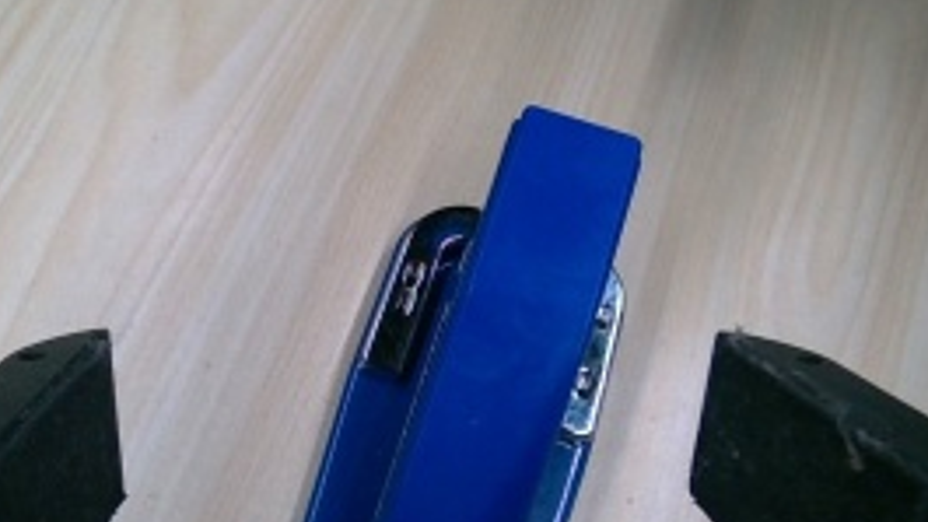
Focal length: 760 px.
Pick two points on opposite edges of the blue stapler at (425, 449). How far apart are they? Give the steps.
True size ≈ 5.5 cm
Endpoints: (333, 422), (571, 493)
Size in the image = √((571 − 333)² + (493 − 422)²) = 248 px
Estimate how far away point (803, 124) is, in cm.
21.1
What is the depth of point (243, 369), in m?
0.183
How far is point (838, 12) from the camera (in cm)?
22.5
